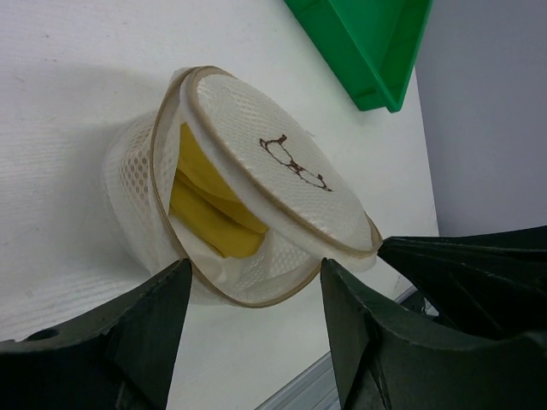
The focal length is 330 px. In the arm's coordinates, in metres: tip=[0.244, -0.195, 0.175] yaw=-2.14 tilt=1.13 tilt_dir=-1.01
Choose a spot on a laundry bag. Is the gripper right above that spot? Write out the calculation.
Laundry bag: pixel (284, 207)
Where the gripper would land: (128, 254)
Gap right in the picture ≈ 0.014 m
Gap up in the picture ≈ 0.026 m
Picture right, in the arm's axes = (cos(yaw), sin(yaw)) = (cos(-2.14), sin(-2.14)) = (-0.539, -0.842)
Picture up, in the arm's axes = (-sin(yaw), cos(yaw)) = (0.842, -0.539)
Move = gap right × picture right + gap up × picture up = 0.014 × (-0.539, -0.842) + 0.026 × (0.842, -0.539) = (0.014, -0.026) m
New position = tip + move = (0.244, -0.195) + (0.014, -0.026) = (0.258, -0.221) m
Length of the move = √(0.014² + (-0.026)²) = 0.030 m
Lined up (within 0.02 m)? 0.030 ≥ 0.02, so no
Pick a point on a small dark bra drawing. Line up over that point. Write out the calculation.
Small dark bra drawing: pixel (274, 147)
Where the gripper would land: (128, 254)
Gap right in the picture ≈ 0.040 m
Gap up in the picture ≈ 0.068 m
Picture right, in the arm's axes = (cos(yaw), sin(yaw)) = (cos(-2.14), sin(-2.14)) = (-0.539, -0.842)
Picture up, in the arm's axes = (-sin(yaw), cos(yaw)) = (0.842, -0.539)
Move = gap right × picture right + gap up × picture up = 0.040 × (-0.539, -0.842) + 0.068 × (0.842, -0.539) = (0.036, -0.070) m
New position = tip + move = (0.244, -0.195) + (0.036, -0.070) = (0.280, -0.265) m
Length of the move = √(0.036² + (-0.070)²) = 0.079 m
Lined up before moving (within 0.02 m)? 0.079 ≥ 0.02, so no
